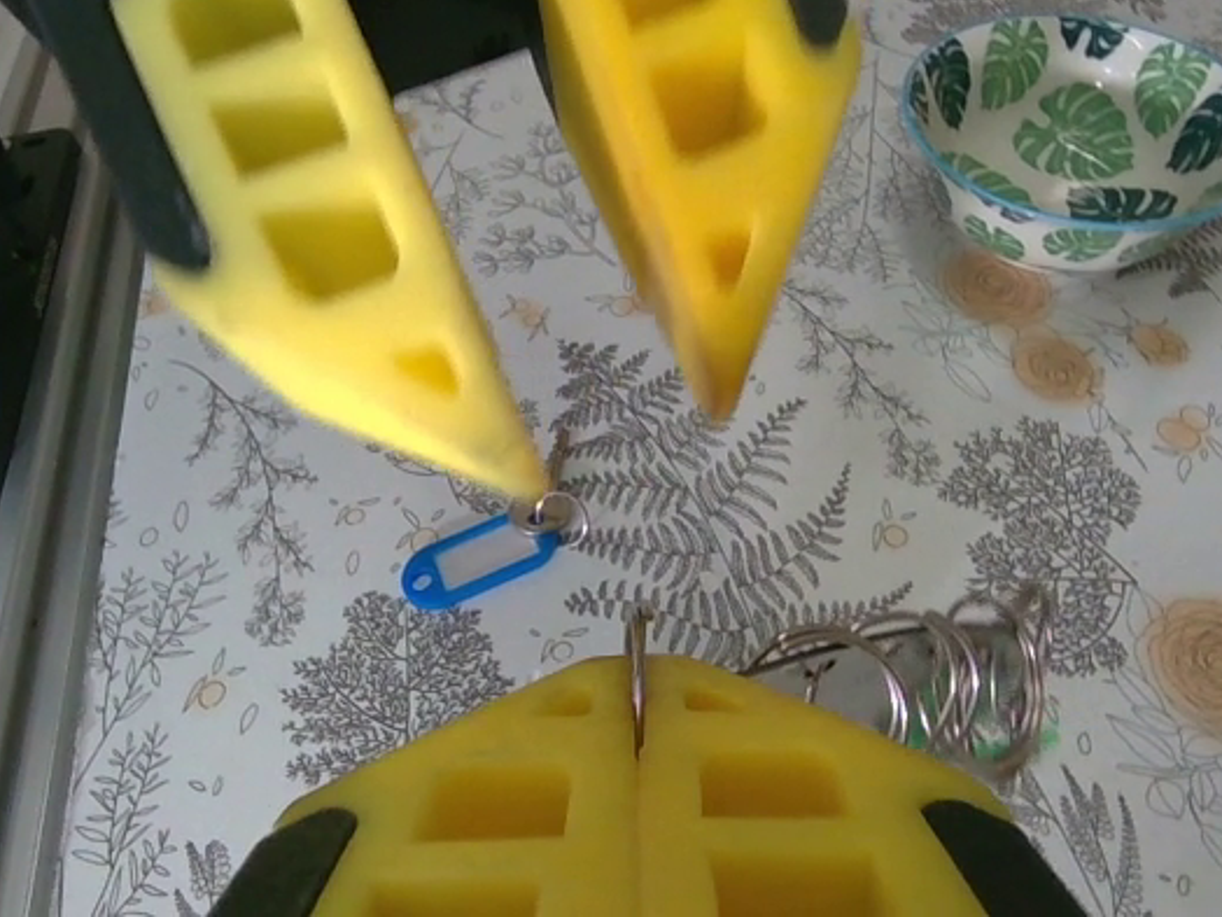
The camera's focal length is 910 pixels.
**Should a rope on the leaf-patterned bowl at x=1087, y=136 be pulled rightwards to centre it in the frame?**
No.

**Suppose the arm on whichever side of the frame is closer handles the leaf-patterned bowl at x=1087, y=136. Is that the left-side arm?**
No.

